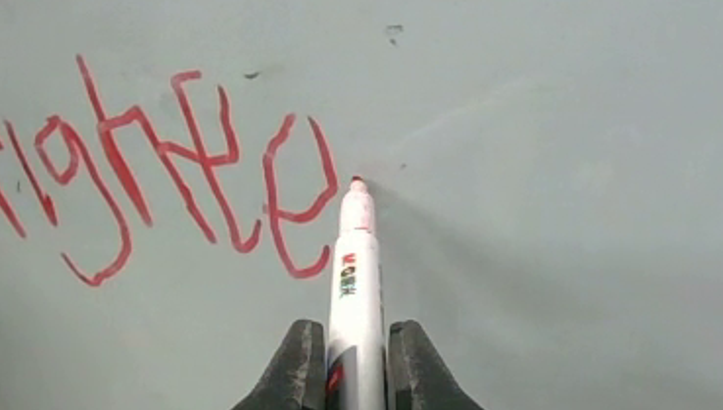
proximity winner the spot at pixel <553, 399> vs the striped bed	not in view
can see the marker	yes
